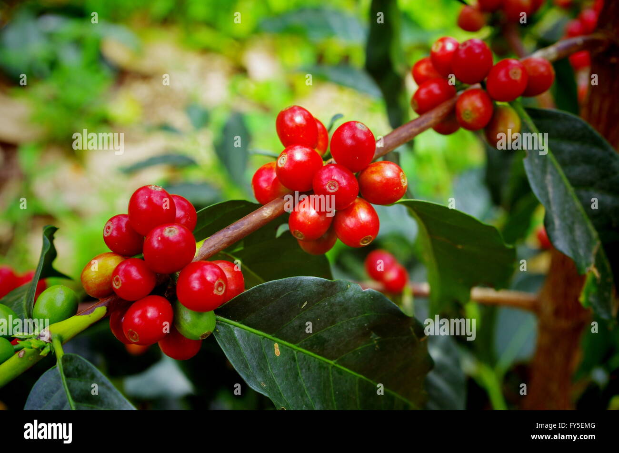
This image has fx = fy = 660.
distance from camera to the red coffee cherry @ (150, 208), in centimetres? 20.4 centimetres
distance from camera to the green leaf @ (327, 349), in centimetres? 21.8 centimetres
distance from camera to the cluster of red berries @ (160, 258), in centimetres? 19.6 centimetres
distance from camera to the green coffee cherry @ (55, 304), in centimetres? 20.3 centimetres
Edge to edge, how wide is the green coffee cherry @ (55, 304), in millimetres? 11 millimetres
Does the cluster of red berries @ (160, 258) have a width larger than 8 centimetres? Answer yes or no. no
